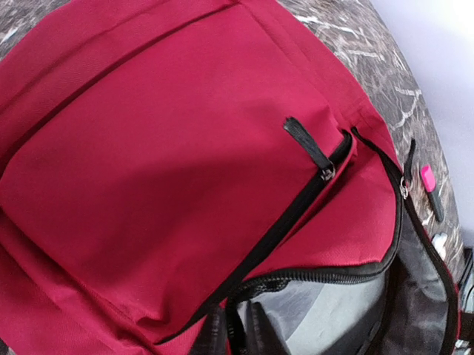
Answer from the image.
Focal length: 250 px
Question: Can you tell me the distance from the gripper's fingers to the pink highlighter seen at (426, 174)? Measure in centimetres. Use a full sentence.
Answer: The gap from the gripper tips to the pink highlighter is around 37.7 centimetres.

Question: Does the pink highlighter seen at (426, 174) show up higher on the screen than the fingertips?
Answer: Yes.

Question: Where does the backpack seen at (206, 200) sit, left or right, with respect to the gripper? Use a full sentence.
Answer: The backpack lies to the gripper's left.

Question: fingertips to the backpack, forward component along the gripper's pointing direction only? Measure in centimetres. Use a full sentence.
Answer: Along the tool axis, the backpack sits beyond the tool tip by 7.3 centimetres.

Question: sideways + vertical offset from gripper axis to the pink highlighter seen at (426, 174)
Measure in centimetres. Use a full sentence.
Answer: The sideways and vertical offset from the gripper's axis to the pink highlighter seen at (426, 174) is 29.9 centimetres right and 3.3 centimetres down.

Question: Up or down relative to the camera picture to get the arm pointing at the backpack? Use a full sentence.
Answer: To line up on the backpack, the camera view shows the gripper should go up.

